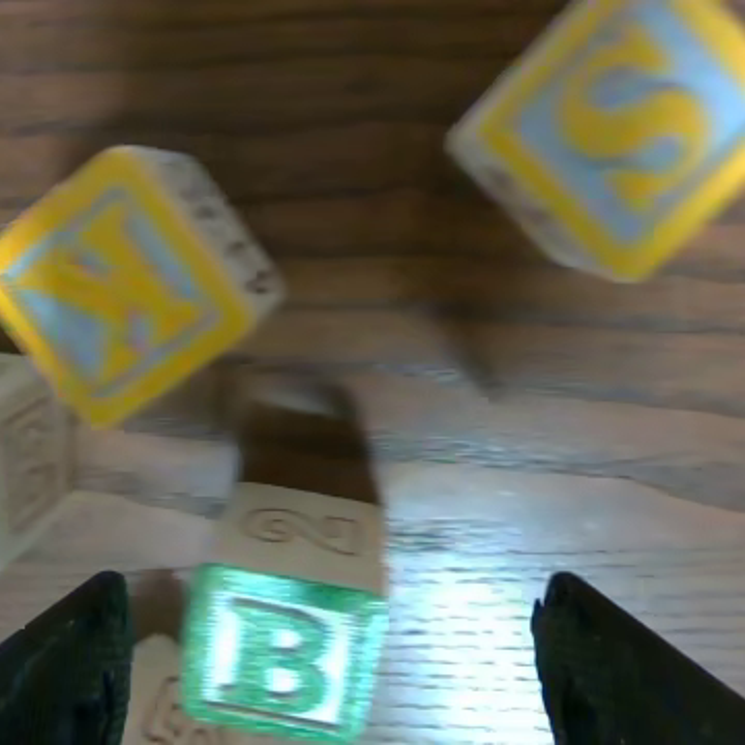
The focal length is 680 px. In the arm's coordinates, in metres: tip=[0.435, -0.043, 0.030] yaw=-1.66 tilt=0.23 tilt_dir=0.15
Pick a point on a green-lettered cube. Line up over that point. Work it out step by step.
Green-lettered cube: pixel (288, 603)
Spot straight below the gripper: (324, 578)
Offset right in the image ≈ -0.006 m
Offset up in the image ≈ -0.004 m
Image right, in the arm's axes = (cos(yaw), sin(yaw)) = (cos(-1.66), sin(-1.66)) = (-0.089, -0.996)
Image up, in the arm's axes = (-sin(yaw), cos(yaw)) = (0.996, -0.089)
Move = offset right × image right + offset up × image up = -0.006 × (-0.089, -0.996) + (-0.004) × (0.996, -0.089) = (-0.003, 0.006) m
New position = tip + move = (0.435, -0.043) + (-0.003, 0.006) = (0.432, -0.037) m
Distance to move = √((-0.003)² + 0.006²) = 0.007 m
Lined up to begin with (within 0.02 m)? 0.007 < 0.02, so yes
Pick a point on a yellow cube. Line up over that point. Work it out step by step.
Yellow cube: pixel (127, 282)
Spot straight below the gripper: (324, 578)
Offset right in the image ≈ -0.027 m
Offset up in the image ≈ 0.045 m
Image right, in the arm's axes = (cos(yaw), sin(yaw)) = (cos(-1.66), sin(-1.66)) = (-0.089, -0.996)
Image up, in the arm's axes = (-sin(yaw), cos(yaw)) = (0.996, -0.089)
Move = offset right × image right + offset up × image up = -0.027 × (-0.089, -0.996) + 0.045 × (0.996, -0.089) = (0.047, 0.023) m
New position = tip + move = (0.435, -0.043) + (0.047, 0.023) = (0.482, -0.020) m
Distance to move = √(0.047² + 0.023²) = 0.052 m
Lined up to begin with (within 0.02 m)? 0.052 ≥ 0.02, so no
